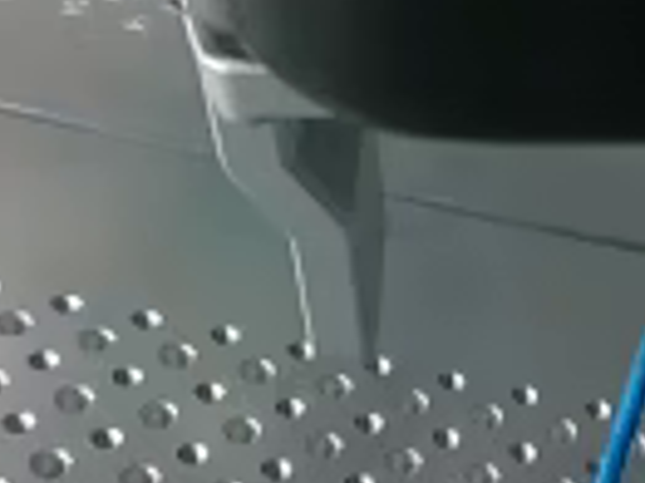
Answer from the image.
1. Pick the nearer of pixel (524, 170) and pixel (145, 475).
Pixel (145, 475)
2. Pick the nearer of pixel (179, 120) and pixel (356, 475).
Pixel (356, 475)
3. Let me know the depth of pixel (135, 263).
404 mm
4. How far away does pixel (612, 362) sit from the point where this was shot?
404 mm
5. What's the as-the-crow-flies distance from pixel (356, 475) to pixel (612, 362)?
86 mm
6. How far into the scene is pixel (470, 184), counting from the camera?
451 mm
